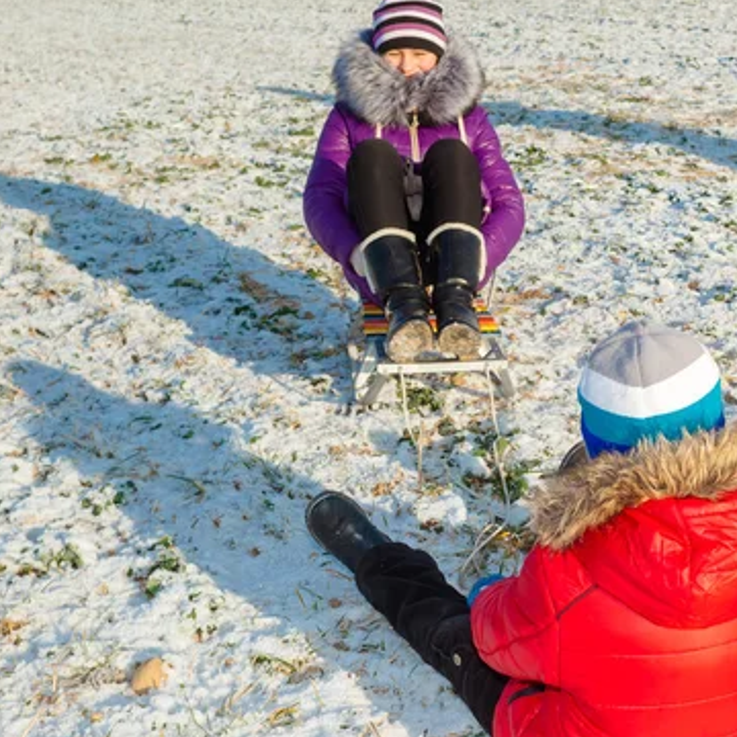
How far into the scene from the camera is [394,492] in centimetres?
431

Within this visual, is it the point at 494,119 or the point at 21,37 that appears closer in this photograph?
the point at 494,119

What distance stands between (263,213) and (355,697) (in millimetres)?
5141

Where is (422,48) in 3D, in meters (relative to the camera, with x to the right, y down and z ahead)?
(0.27, -1.60, 4.97)

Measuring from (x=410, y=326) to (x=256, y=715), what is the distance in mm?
1695

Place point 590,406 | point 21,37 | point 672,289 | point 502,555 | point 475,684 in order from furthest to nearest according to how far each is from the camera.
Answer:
point 21,37, point 672,289, point 502,555, point 475,684, point 590,406

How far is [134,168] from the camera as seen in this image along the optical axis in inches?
355

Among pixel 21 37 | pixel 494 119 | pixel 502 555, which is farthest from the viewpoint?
pixel 21 37

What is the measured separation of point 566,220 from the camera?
7.28 metres

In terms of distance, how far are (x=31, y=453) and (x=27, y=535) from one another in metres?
0.69

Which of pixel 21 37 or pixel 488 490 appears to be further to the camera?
pixel 21 37

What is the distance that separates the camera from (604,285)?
20.3 ft

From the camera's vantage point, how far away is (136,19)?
18.0 metres

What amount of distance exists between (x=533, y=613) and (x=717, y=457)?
596 millimetres

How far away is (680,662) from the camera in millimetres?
2318

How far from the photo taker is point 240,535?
4.13 metres

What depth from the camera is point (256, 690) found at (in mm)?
3310

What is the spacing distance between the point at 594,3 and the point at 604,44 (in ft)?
13.0

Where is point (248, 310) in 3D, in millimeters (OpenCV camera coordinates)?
(-744, -361, 6172)

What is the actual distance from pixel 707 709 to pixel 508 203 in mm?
3023

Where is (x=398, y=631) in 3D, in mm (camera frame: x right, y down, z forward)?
(101, 888, 3299)

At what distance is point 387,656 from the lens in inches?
135

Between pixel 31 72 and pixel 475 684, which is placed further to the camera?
pixel 31 72
